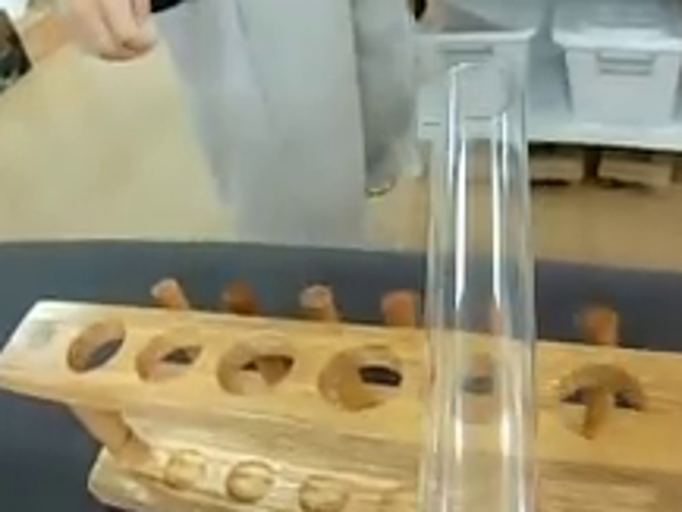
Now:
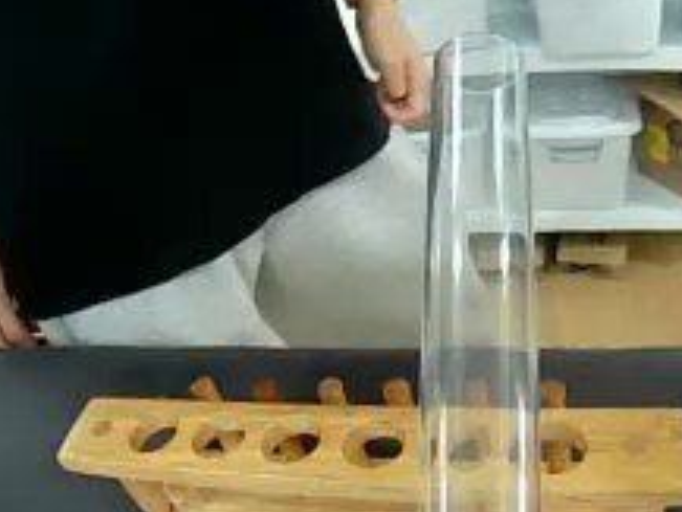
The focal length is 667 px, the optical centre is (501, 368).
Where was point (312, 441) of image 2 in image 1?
[286, 364]
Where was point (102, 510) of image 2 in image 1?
[56, 436]
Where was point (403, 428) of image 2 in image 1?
[401, 358]
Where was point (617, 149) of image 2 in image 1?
[669, 65]
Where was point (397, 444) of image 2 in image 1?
[394, 375]
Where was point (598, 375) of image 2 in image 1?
[650, 305]
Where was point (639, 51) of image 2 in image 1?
out of view
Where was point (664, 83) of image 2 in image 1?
out of view
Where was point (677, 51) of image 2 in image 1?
out of view
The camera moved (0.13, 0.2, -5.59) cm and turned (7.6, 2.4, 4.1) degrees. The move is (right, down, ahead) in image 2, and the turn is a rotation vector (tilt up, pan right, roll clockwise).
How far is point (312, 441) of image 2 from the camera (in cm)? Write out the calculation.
Match in image 1: (286, 364)
Lens distortion: too large to triangulate
Depth by eye ≈ 23.4 cm
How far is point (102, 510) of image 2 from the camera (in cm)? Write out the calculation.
Match in image 1: (56, 436)
Lens distortion: too large to triangulate
Depth by eye ≈ 30.4 cm
